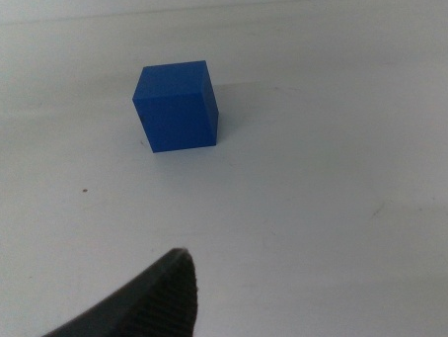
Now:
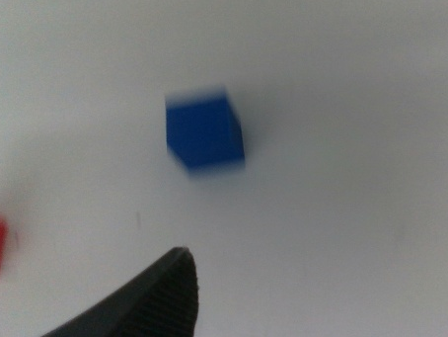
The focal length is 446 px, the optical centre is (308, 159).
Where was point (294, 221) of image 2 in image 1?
[261, 197]
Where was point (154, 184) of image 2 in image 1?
[114, 161]
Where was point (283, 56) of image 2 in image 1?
[273, 73]
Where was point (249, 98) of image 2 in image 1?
[232, 100]
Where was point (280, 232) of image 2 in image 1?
[243, 206]
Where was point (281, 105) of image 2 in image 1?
[264, 105]
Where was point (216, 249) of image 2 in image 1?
[165, 219]
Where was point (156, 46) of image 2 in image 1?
hidden
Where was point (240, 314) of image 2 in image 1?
hidden
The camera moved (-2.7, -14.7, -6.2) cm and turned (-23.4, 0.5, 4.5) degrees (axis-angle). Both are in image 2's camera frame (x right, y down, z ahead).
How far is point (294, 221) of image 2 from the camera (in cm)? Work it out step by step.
In image 1: (261, 197)
Lens distortion: small
With the camera's turn undone = (261, 197) rotated by (23.4, -0.5, -4.5) degrees = (250, 14)
Disparity in y = 14 - 221 = -207 px
Pixels from centre = 14 - 159 = -145 px
Depth = (focal length * move down - pixels from centre * move ahead) / disparity = (446 * (-14.7) - (-145) * (-6.2)) / (-207) = (-6556.2 - 899) / (-207) = -7455.2 / (-207) = 36.0 cm
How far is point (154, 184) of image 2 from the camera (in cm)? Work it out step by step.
In image 1: (114, 161)
Lens distortion: small
With the camera's turn undone = (114, 161) rotated by (23.4, -0.5, -4.5) degrees = (87, -14)
Disparity in y = -14 - 184 = -198 px
Pixels from centre = -14 - 159 = -173 px
Depth = (focal length * move down - pixels from centre * move ahead) / disparity = (446 * (-14.7) - (-173) * (-6.2)) / (-198) = (-6556.2 - 1072.6) / (-198) = -7628.8 / (-198) = 38.5 cm
